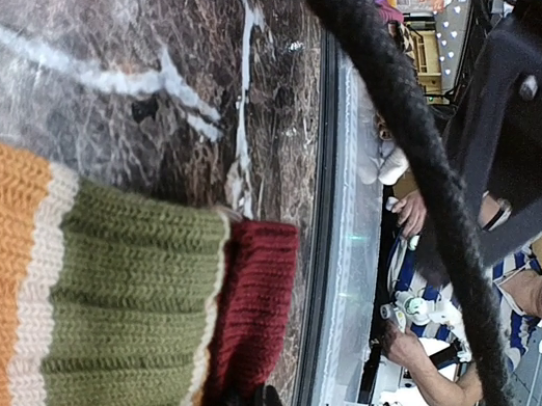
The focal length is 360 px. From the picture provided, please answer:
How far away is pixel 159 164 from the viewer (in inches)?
2.94

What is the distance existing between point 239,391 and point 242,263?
3.4cm

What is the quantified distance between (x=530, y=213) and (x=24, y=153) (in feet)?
0.41

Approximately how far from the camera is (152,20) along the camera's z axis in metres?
0.07

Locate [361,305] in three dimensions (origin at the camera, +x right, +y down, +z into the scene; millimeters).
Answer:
(123, 136, 454)

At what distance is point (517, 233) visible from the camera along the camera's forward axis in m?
0.09

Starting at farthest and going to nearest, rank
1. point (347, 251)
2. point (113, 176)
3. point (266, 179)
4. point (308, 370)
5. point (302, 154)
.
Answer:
point (347, 251), point (308, 370), point (302, 154), point (266, 179), point (113, 176)

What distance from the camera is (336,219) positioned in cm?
25.2

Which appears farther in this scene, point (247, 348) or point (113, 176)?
point (247, 348)

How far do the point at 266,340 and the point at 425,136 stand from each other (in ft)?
0.22

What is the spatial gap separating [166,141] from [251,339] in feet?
0.18

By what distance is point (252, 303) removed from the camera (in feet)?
0.29

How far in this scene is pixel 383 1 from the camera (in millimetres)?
568

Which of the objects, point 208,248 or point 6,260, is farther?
point 208,248

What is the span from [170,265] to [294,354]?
143mm

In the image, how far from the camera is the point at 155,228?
5.9 cm

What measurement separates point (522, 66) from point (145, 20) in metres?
0.11

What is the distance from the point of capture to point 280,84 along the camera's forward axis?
145 mm

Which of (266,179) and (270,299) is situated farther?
(266,179)

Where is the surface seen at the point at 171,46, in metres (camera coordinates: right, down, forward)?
(-0.023, -0.037, 0.076)

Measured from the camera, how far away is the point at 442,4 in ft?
1.98

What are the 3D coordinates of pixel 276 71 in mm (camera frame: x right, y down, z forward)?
(3, -54, 140)

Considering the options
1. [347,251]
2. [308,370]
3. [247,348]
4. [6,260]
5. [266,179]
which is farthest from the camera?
[347,251]
